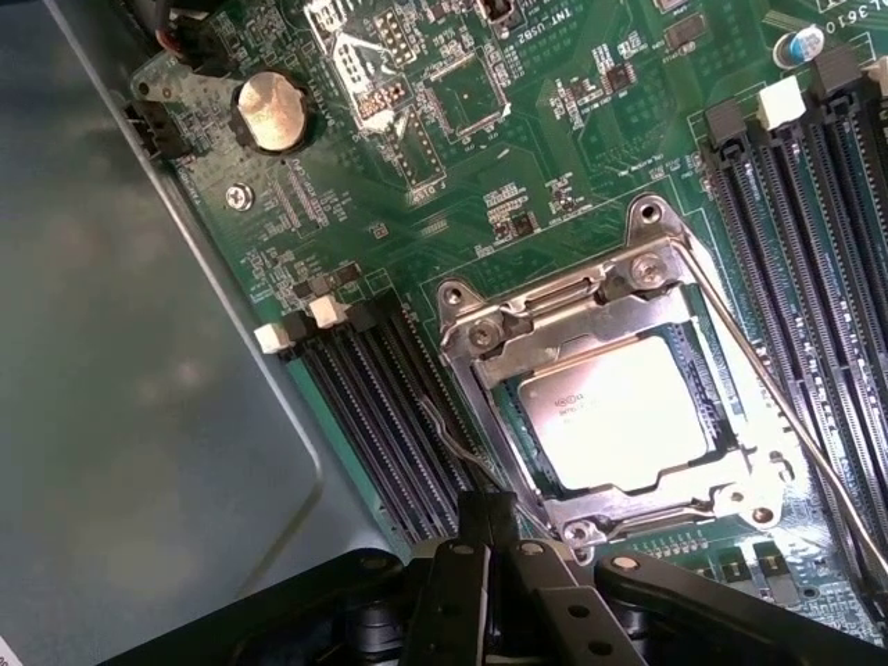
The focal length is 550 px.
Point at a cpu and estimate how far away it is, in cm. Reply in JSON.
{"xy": [620, 418], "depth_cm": 14.9}
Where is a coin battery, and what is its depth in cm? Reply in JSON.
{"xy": [272, 111], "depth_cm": 14.5}
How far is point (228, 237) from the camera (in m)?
0.17
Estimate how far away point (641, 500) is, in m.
0.16
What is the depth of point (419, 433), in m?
0.17
